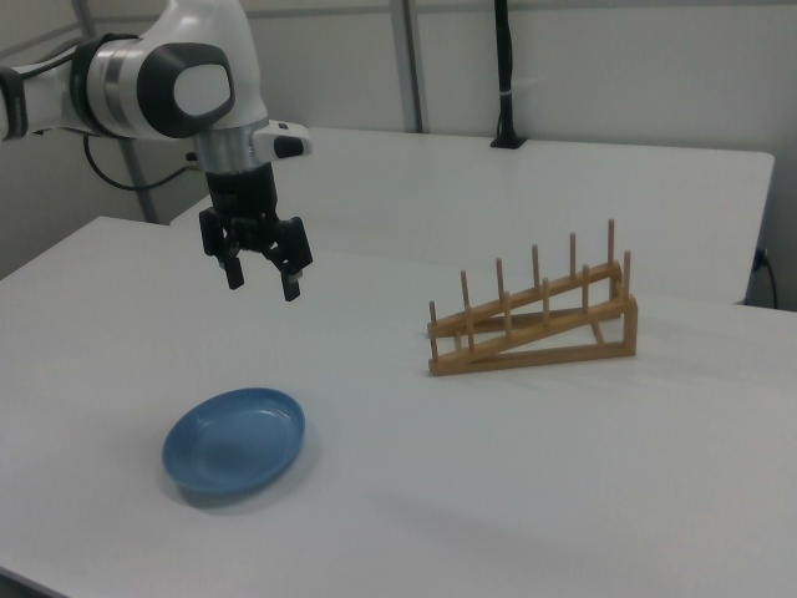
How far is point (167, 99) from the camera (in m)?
0.71
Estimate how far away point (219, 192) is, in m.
0.85
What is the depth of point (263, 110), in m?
0.83
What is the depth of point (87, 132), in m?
0.79
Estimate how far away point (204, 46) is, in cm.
74.6
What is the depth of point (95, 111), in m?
0.74
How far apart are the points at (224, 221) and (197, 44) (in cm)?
22.6
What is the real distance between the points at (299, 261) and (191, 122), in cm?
21.0
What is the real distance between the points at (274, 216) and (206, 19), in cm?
22.6
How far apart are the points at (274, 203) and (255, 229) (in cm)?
3.8
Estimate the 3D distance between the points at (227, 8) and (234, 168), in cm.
16.3
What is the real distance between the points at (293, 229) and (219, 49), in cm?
20.8
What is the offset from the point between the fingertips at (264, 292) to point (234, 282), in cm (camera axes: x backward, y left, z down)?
-1.4, 4.0, -1.3
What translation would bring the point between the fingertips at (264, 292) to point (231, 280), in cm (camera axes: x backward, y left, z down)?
-0.8, 4.4, -1.4
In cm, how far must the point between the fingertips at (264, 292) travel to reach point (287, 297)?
4.8
